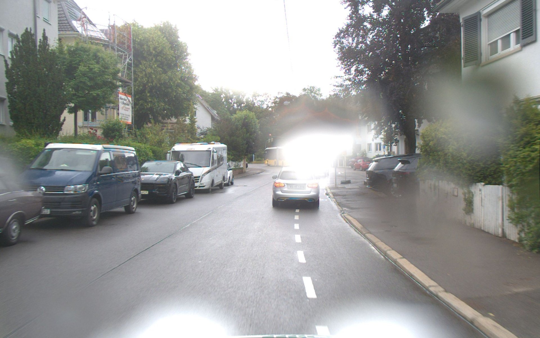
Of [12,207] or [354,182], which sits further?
[354,182]

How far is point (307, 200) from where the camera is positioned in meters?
15.9

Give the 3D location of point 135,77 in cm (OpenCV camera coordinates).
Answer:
(-1271, -770, 4145)

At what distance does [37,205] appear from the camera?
30.1ft

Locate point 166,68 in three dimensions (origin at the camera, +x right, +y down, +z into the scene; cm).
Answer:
(-997, -863, 4199)

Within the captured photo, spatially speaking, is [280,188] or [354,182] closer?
[280,188]

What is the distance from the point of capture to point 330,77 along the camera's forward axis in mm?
21469

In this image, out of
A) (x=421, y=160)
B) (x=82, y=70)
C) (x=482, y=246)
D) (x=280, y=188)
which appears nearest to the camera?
(x=482, y=246)

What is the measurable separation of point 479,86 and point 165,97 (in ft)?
107

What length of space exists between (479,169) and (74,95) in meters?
17.7

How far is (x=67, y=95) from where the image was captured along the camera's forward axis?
19279mm

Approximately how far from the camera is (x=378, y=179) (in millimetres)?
19932

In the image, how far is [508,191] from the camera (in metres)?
9.07

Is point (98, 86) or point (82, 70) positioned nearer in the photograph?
point (82, 70)

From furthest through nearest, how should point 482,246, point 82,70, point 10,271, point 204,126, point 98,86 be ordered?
point 204,126 > point 98,86 > point 82,70 > point 482,246 > point 10,271

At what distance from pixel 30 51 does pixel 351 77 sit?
1357cm

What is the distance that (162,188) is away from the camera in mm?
17424

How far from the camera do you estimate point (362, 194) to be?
74.5 ft

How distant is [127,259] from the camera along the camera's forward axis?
24.8 feet

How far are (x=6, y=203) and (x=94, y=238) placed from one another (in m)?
1.93

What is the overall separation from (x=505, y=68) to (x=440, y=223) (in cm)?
475

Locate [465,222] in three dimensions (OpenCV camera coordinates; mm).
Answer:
(4709, 1328, 11213)

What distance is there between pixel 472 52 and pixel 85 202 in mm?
11874
